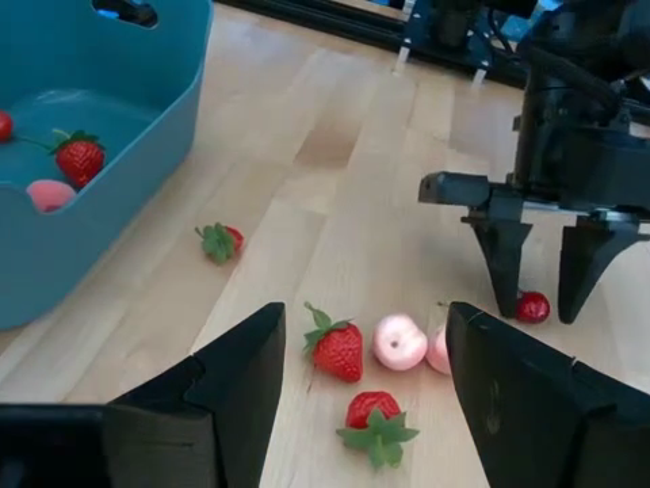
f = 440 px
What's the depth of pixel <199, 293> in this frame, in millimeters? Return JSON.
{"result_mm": 288}
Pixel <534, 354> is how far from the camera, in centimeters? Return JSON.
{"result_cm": 8}
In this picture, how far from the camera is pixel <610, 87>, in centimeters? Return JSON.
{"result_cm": 26}
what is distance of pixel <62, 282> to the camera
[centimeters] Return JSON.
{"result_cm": 25}
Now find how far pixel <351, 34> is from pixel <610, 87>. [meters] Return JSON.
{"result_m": 0.42}
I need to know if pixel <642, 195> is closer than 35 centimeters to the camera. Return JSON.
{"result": true}
